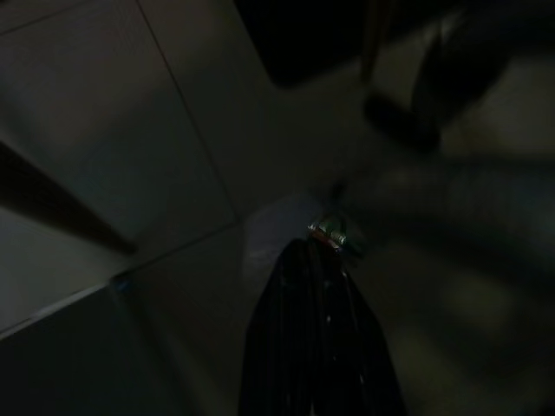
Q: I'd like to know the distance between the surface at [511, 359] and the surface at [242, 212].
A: 0.756 m.
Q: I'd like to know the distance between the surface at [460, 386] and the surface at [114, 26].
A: 1.168 m.
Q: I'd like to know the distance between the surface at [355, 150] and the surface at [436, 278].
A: 0.363 m.
